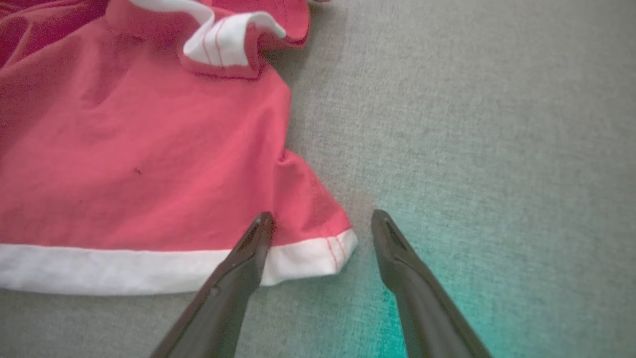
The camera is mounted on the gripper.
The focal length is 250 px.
[INFO] lens-to-garment at x=149, y=149 distance: 0.100m
[INFO] depth at point x=574, y=181: 0.105m
[INFO] nearer the camera, point x=123, y=235 or point x=455, y=78: point x=123, y=235
[INFO] nearest pick (point x=453, y=137, point x=492, y=295): point x=492, y=295
[INFO] depth reading for point x=113, y=201: 0.099m
[INFO] real distance the garment at x=149, y=149 to point x=455, y=78: 0.152m
[INFO] point x=361, y=242 observed depth: 0.104m
